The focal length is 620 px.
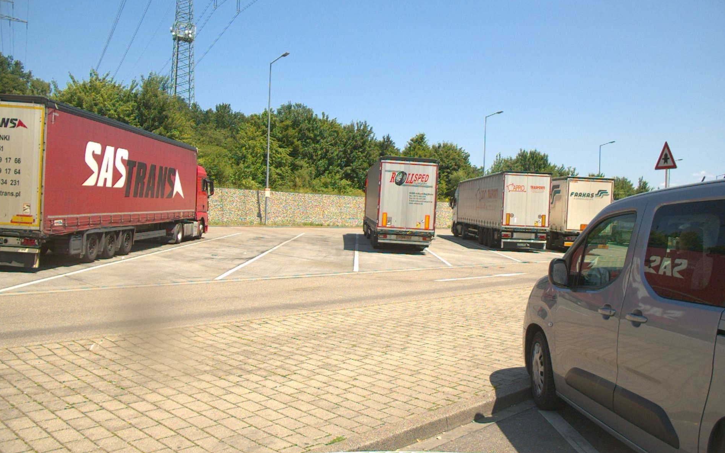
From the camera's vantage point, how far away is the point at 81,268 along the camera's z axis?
16.4 m

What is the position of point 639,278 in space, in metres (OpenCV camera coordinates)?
(1.67, 0.30, 3.70)

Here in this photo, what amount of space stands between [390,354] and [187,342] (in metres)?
2.27

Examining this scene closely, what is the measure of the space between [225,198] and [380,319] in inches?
1542

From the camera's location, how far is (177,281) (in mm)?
14915

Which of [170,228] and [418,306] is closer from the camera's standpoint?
[418,306]

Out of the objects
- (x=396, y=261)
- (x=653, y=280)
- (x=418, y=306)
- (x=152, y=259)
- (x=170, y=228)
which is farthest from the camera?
(x=170, y=228)

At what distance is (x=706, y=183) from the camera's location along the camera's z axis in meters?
3.32

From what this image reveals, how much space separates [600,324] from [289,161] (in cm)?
5089

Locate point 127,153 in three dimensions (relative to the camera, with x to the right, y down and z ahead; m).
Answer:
(-7.51, -2.24, 19.74)

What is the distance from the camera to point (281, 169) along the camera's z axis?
5265cm

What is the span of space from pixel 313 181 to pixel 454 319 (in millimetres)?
47149

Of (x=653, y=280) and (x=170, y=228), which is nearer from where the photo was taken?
(x=653, y=280)

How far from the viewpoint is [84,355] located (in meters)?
6.10

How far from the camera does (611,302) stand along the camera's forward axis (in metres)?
4.05

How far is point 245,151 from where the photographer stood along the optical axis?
170 feet

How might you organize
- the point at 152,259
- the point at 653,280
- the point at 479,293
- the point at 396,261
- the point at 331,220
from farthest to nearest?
1. the point at 331,220
2. the point at 396,261
3. the point at 152,259
4. the point at 479,293
5. the point at 653,280

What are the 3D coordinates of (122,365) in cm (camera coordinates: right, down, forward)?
(-225, 124, 579)

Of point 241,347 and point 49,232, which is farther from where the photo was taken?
point 49,232

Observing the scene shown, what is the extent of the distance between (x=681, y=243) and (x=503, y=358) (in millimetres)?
3408

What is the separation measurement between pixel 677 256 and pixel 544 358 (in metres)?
2.06

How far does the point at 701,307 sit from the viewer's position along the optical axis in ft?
10.00

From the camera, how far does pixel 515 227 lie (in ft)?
105
